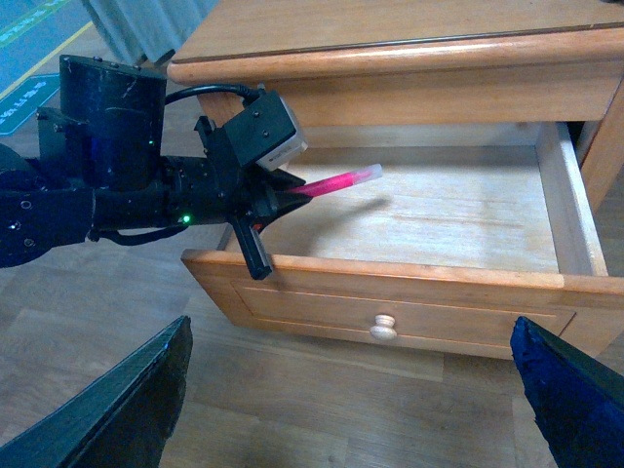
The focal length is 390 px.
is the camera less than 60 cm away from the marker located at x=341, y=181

yes

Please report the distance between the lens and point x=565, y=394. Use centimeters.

8.0 cm

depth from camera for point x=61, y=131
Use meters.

0.223 m

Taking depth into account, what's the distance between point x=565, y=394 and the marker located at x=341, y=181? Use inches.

13.8 in

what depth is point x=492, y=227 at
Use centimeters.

43.8 cm

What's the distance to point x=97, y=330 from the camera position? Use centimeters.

83.0 cm

